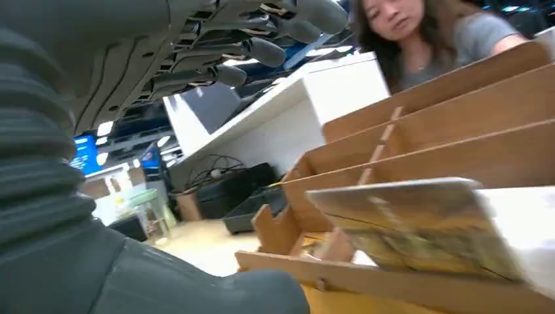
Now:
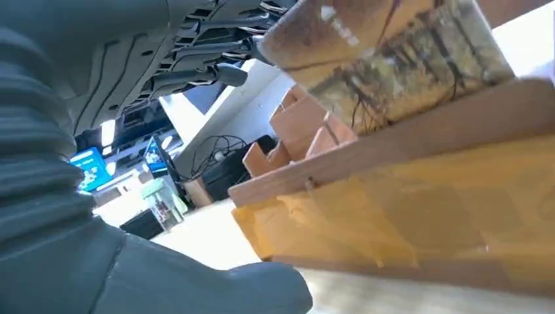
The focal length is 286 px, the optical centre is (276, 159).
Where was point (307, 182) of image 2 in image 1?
[320, 281]
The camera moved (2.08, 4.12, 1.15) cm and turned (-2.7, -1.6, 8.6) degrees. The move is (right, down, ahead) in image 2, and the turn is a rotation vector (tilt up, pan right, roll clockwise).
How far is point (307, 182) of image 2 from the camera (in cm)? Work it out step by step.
In image 1: (320, 281)
Lens distortion: small
With the camera's turn undone = (320, 281) rotated by (2.7, 1.6, -8.6) degrees = (344, 258)
Parallax in y = 258 - 182 = 76 px
Pixels from centre = 258 - 159 = 99 px
Depth = (focal length · move down - pixels from centre · move ahead) / parallax = (286 · 4.12 - 99 · 1.15) / 76 = (1178.32 - 113.85) / 76 = 1064.47 / 76 = 14.0 cm
